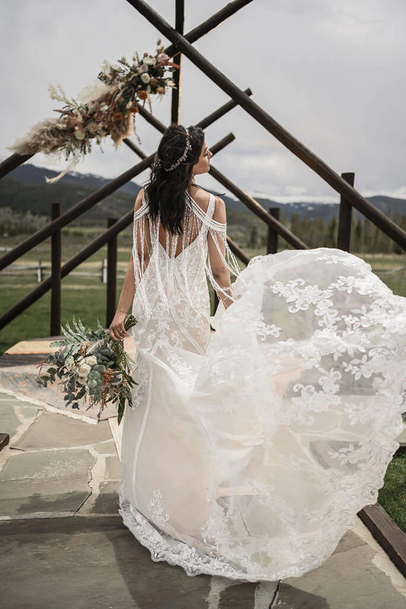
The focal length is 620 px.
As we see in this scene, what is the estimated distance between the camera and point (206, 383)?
9.03 feet

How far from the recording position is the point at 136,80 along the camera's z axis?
5.24 m

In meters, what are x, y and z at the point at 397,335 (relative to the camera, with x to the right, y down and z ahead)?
(0.79, 0.13, 2.51)

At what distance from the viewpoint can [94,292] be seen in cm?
2450

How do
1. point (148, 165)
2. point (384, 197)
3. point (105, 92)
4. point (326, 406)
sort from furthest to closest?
point (384, 197) > point (148, 165) > point (105, 92) > point (326, 406)

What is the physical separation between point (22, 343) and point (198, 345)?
15.0 feet

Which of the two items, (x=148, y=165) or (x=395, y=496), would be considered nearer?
(x=395, y=496)

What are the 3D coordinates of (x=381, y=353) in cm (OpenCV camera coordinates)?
(71, 20, 248)

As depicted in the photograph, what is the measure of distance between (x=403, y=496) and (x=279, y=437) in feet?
5.58

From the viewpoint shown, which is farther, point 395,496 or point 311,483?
point 395,496

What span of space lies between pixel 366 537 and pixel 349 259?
147 cm

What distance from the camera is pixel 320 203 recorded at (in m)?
28.3

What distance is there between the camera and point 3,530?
3154 millimetres

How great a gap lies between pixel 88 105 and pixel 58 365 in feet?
9.79

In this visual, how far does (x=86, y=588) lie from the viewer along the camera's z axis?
2.66m

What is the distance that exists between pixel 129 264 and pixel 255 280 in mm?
880

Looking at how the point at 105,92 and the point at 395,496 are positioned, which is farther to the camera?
the point at 105,92

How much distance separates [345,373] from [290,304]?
0.39 meters

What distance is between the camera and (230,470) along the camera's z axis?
8.77 ft

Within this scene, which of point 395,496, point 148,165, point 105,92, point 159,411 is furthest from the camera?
point 148,165

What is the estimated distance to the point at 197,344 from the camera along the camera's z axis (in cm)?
321

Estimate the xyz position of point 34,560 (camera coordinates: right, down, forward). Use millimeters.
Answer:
(-782, 1184, 2885)

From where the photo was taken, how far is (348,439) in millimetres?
2502
